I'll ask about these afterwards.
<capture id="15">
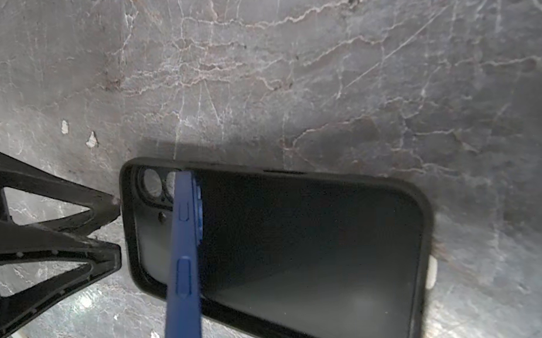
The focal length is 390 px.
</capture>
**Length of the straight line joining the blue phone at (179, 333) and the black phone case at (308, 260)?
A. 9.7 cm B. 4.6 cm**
A

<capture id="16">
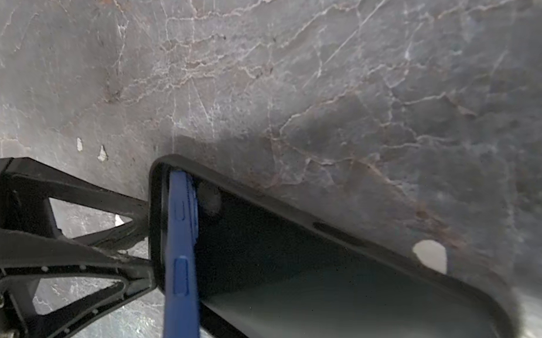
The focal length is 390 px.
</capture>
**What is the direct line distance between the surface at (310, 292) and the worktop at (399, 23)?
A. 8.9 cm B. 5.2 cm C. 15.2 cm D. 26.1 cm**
A

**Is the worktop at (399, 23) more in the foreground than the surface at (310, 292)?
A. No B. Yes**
B

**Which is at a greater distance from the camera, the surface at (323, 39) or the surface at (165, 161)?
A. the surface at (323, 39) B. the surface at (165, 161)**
B

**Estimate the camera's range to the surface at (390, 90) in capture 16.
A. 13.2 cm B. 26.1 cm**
A

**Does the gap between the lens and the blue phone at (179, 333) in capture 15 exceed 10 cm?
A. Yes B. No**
B

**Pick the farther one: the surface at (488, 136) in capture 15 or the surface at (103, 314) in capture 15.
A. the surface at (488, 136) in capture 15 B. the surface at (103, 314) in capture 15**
B

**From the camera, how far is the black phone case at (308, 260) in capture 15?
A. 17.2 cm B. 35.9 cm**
A

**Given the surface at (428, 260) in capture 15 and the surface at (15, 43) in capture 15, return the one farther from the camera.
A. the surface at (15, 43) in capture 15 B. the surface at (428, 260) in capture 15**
A

